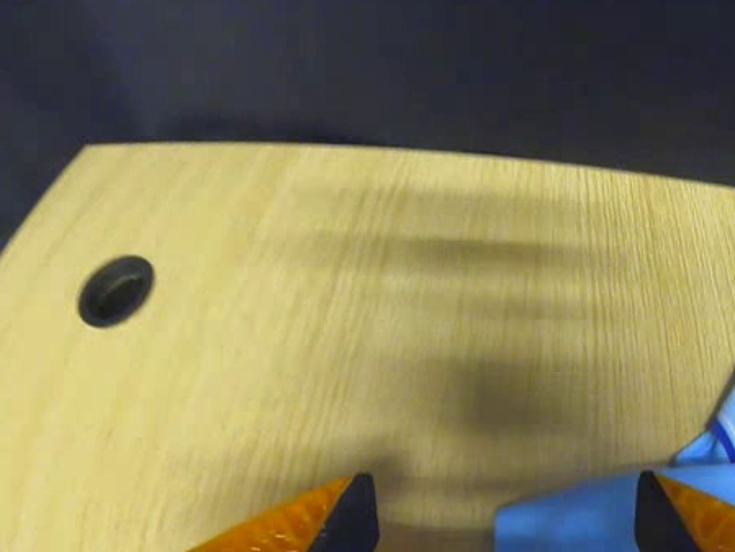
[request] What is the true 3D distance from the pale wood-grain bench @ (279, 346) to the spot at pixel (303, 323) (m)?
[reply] Around 0.020 meters.
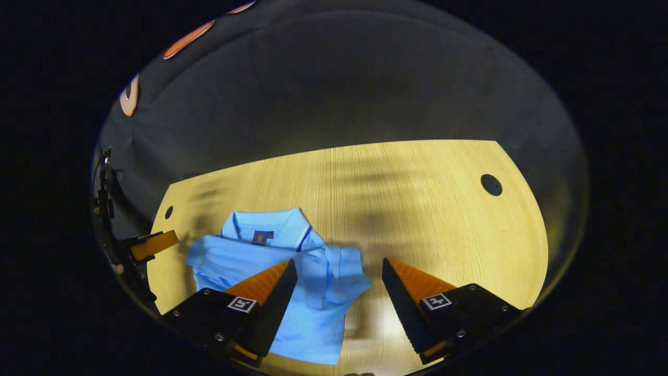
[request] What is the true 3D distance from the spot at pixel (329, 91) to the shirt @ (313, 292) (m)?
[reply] Around 0.308 meters.
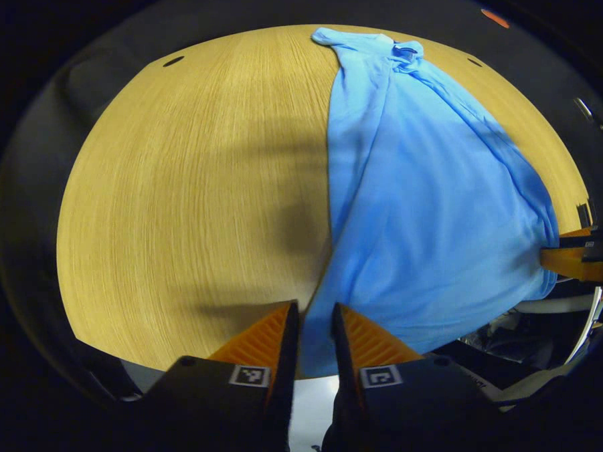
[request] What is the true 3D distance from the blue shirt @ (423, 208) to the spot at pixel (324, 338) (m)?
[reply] Around 0.139 meters.
